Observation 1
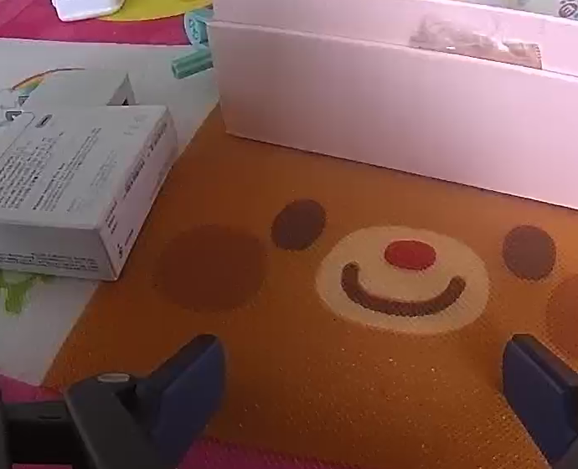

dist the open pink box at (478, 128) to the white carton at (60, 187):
13.9 cm
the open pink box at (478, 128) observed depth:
19.2 cm
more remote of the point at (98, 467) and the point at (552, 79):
The point at (552, 79)
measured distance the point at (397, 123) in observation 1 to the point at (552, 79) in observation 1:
5.6 cm
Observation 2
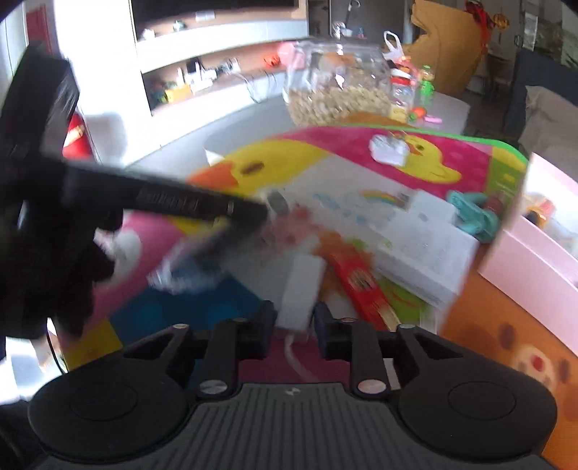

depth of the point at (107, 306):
18.3 cm
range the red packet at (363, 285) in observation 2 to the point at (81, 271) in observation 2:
17.9 cm
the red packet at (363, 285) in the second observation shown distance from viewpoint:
18.2 cm
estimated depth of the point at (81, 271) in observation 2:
11.4 cm
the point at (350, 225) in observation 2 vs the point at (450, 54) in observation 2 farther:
The point at (450, 54) in observation 2
